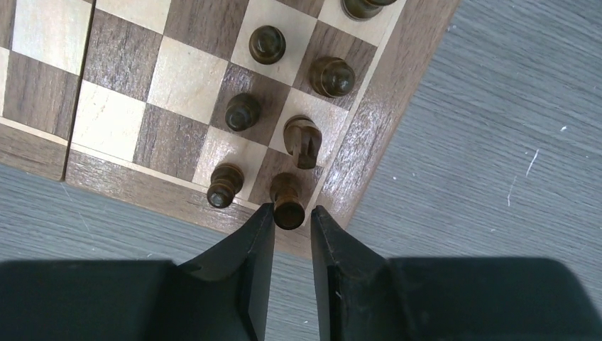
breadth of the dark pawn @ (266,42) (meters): 0.015
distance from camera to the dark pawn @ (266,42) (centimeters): 12.0
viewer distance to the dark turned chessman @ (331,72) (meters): 0.105
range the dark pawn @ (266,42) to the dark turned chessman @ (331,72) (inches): 1.3
